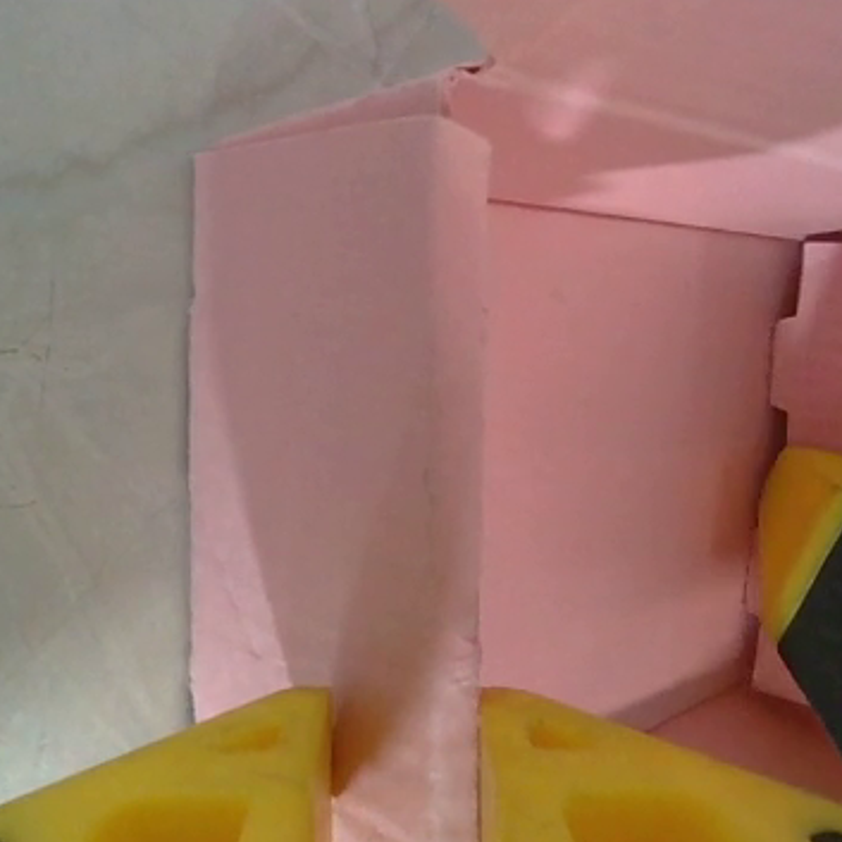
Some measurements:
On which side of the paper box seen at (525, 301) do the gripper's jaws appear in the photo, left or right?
left
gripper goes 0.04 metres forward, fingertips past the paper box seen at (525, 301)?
no
